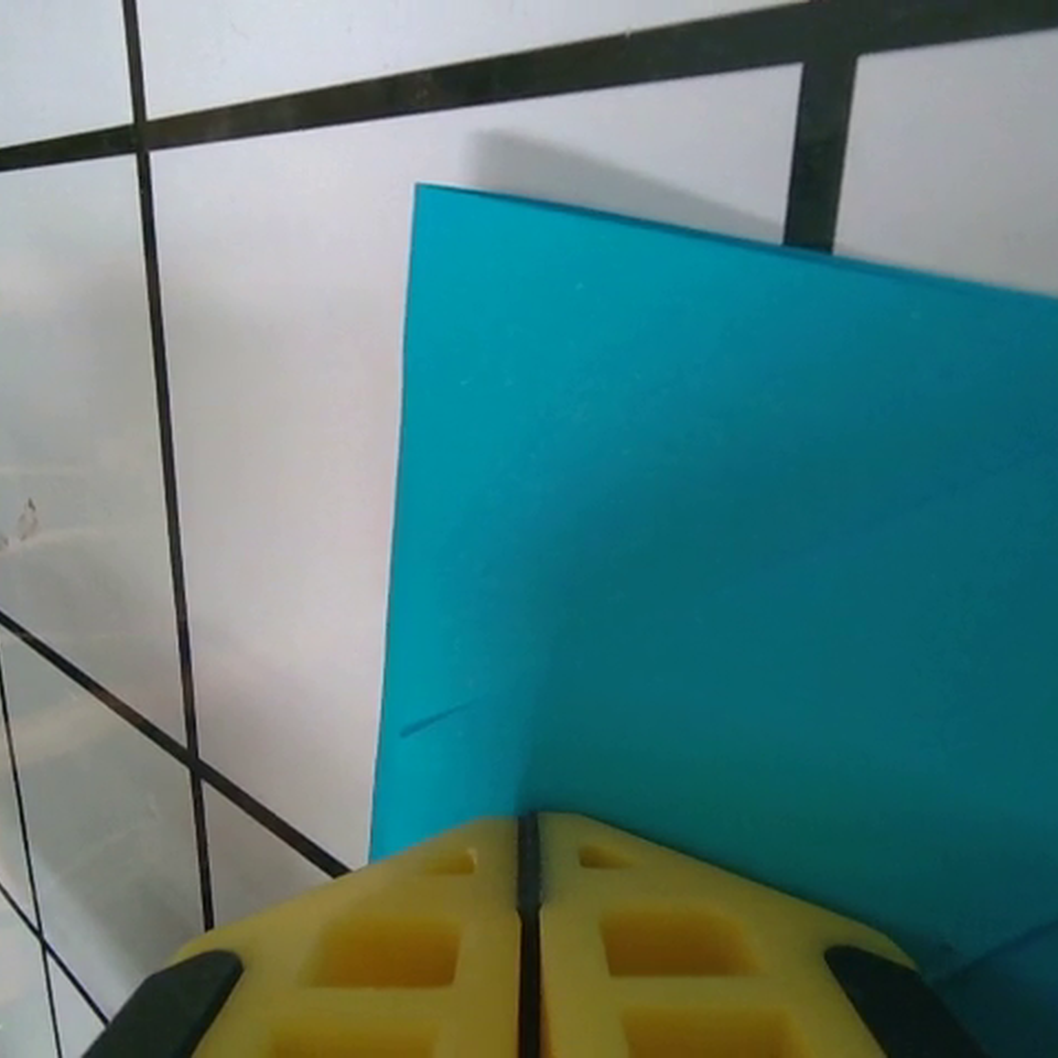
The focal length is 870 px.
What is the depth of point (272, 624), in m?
0.124
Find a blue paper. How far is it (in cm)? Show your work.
Pixel: (805, 567)
Endpoints: (750, 873), (863, 268)
Size in pixels = √((863 − 750)² + (873 − 268)²) = 615 px
Real size ≈ 5.0 cm
Depth = focal length × real size ÷ size in pixels = 870 × 5.0 ÷ 615 = 7.1 cm
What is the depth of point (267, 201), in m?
0.105
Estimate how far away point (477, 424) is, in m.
0.085
